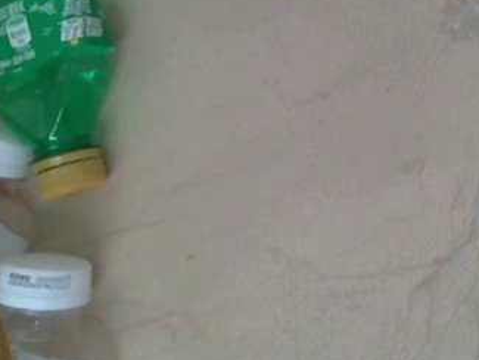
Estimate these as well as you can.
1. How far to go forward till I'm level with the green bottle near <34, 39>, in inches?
~7.0 inches
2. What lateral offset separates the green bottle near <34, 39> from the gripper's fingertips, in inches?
left 4.6 inches
